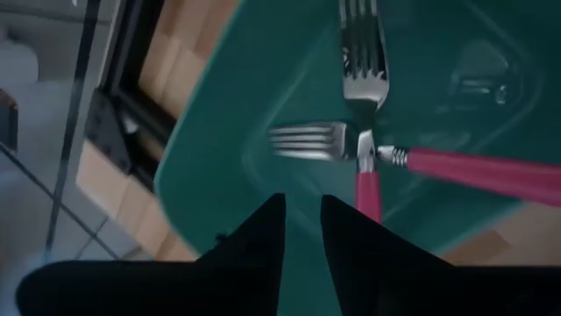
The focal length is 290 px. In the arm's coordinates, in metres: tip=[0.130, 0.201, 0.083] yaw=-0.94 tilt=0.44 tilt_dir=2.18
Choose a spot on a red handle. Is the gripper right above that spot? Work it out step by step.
Red handle: at (524, 180)
Where the gripper would land: (355, 148)
Error right in the picture ≈ 0.076 m
Error up in the picture ≈ 0.009 m, after correcting for the viewing angle (in raw pixels, the point is below the landing spot)
Picture right, in the arm's axes = (cos(yaw), sin(yaw)) = (cos(-0.94), sin(-0.94)) = (0.590, -0.808)
Picture up, in the arm's axes = (-sin(yaw), cos(yaw)) = (0.808, 0.590)
Move = error right × picture right + error up × picture up = 0.076 × (0.590, -0.808) + 0.009 × (0.808, 0.590) = (0.052, -0.056) m
Goal = tip + move = (0.130, 0.201) + (0.052, -0.056) = (0.182, 0.145) m
Distance to move = √(0.052² + (-0.056)²) = 0.076 m
Lined up (within 0.02 m)? 0.076 ≥ 0.02, so no
